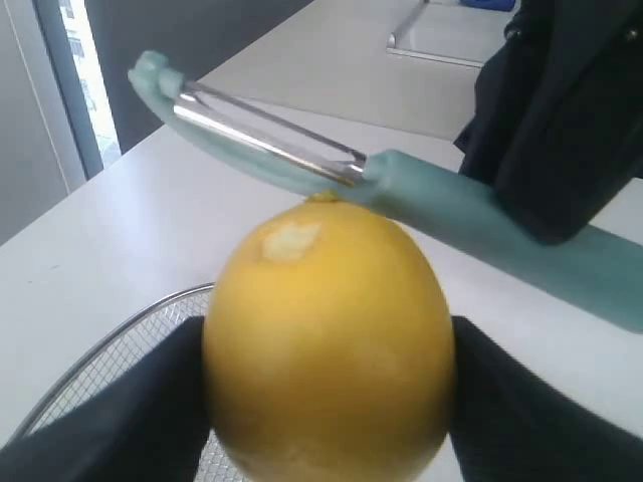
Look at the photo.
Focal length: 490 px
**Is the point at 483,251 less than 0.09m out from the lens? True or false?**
false

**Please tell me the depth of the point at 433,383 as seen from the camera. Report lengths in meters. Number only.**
0.094

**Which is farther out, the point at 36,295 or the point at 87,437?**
point at 36,295

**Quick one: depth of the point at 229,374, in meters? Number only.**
0.092

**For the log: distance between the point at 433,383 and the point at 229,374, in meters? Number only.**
0.038

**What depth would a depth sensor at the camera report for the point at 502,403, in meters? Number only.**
0.081

